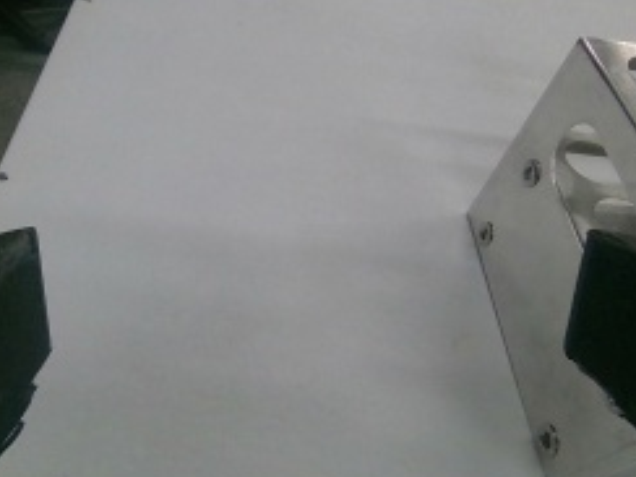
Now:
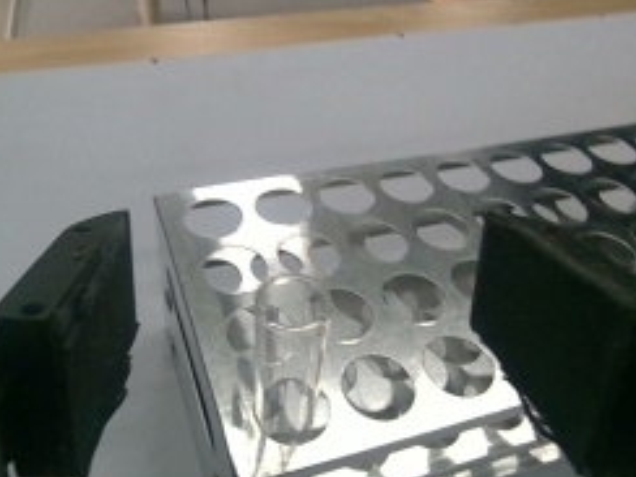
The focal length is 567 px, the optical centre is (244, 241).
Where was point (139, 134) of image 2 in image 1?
[426, 12]
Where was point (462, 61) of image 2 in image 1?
out of view
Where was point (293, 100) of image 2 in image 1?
[599, 21]
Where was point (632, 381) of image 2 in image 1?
on the gripper
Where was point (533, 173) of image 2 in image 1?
out of view
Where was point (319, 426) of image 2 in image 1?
out of view
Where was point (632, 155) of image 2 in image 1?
out of view
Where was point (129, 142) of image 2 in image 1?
[415, 16]
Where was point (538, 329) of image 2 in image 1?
on the gripper
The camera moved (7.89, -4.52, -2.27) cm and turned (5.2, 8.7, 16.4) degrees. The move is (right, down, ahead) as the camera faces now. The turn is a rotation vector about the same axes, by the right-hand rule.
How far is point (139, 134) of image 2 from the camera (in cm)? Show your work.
Match in image 1: (426, 12)
Lens distortion: small
Corrected for the turn = (426, 12) rotated by (-5.2, -8.7, -16.4) degrees = (272, 47)
Disparity in x = 272 - 139 = 133 px
Pixels from centre = 272 - 244 = 28 px
Depth = (focal length · move right - pixels from centre · move ahead) / disparity = (567 · 7.89 - 28 · (-2.27)) / 133 = (4473.63 - (-63.56)) / 133 = 4537.19 / 133 = 34.1 cm
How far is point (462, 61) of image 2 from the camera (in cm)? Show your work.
Match in image 1: out of view, so can't triangulate
Depth ≈ 42.1 cm
